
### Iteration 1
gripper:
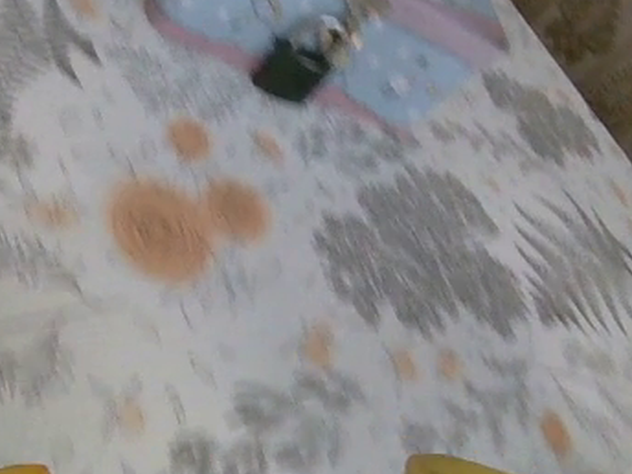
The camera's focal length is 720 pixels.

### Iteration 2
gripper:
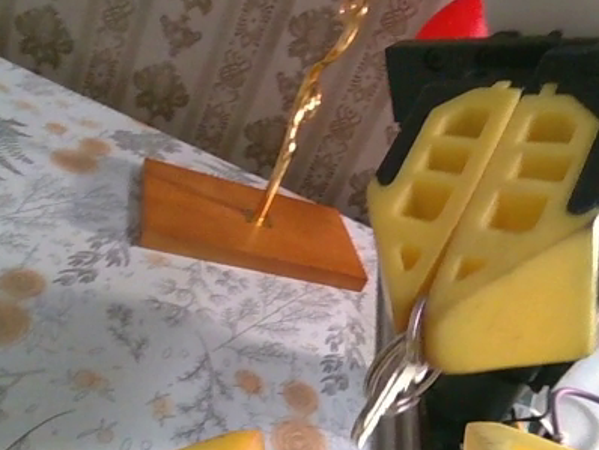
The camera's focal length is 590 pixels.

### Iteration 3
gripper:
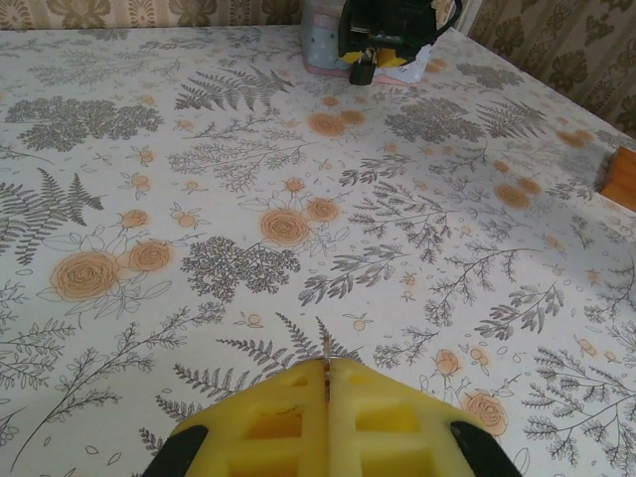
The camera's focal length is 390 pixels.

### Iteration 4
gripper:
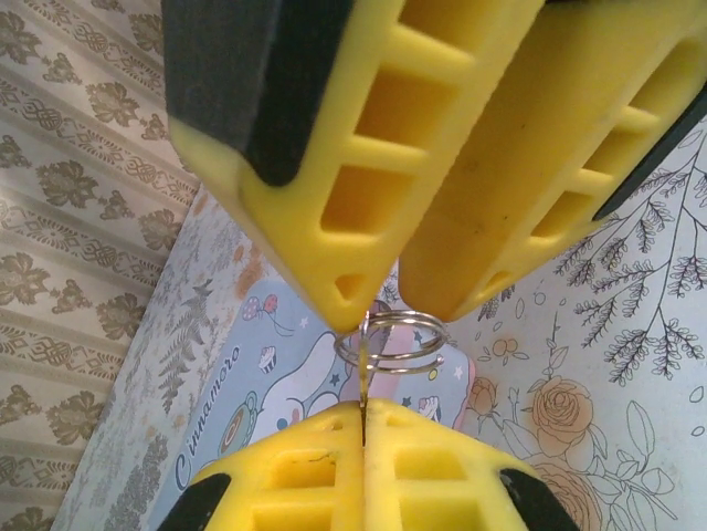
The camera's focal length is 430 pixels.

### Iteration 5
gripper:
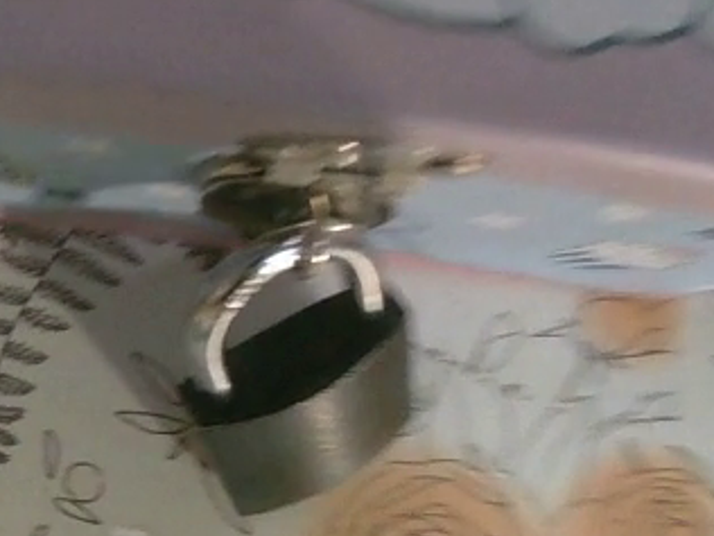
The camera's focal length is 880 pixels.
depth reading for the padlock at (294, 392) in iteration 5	11.1 cm
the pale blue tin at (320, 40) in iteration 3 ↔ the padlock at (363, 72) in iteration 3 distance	6.9 cm
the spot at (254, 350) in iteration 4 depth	23.9 cm
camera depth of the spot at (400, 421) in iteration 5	12.6 cm
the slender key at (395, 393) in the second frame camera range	11.4 cm
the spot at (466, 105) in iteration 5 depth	7.1 cm
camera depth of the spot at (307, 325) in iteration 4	21.6 cm
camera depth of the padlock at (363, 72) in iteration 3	51.2 cm
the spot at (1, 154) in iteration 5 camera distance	9.1 cm
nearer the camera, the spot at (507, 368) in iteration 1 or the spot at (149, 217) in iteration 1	the spot at (149, 217) in iteration 1
